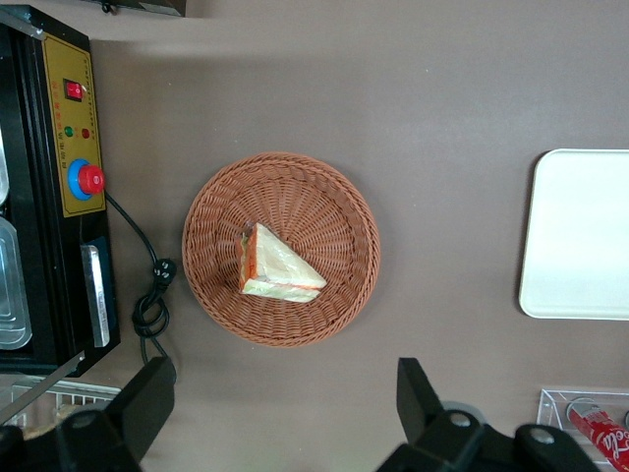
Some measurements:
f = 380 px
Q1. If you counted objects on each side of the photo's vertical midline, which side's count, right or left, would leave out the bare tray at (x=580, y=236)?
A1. left

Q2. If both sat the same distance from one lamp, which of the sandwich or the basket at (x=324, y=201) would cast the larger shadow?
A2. the basket

